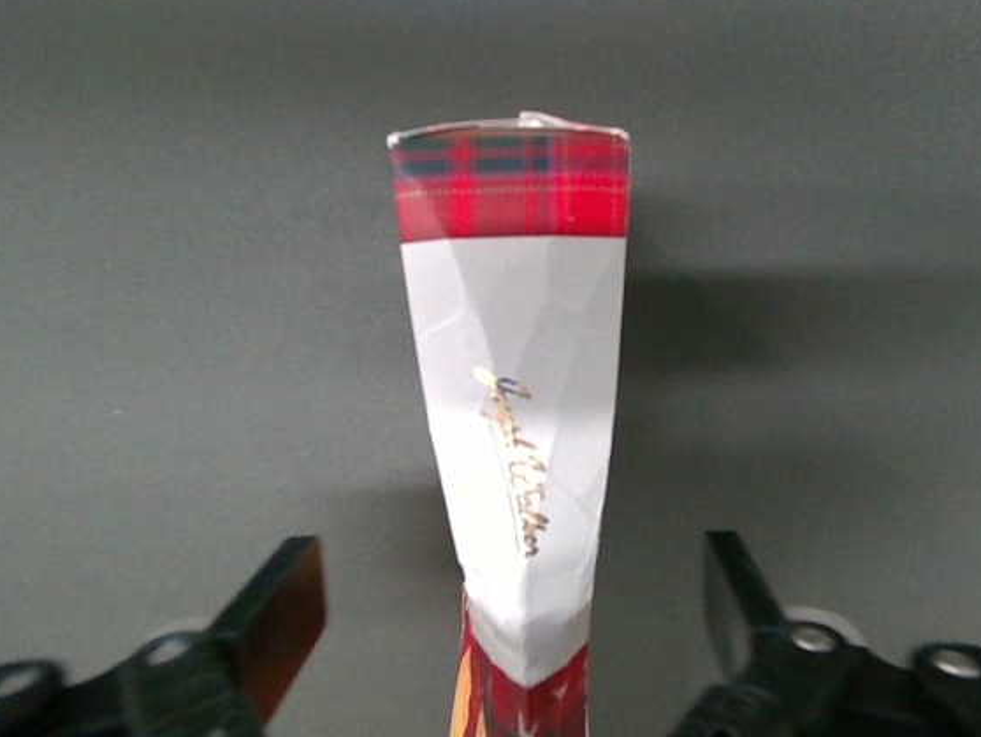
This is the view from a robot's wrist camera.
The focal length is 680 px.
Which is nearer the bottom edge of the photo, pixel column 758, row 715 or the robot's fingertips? pixel column 758, row 715
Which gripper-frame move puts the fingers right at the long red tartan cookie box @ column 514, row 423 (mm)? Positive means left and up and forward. -4, +43, -42
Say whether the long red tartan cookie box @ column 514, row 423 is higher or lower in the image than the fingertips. higher
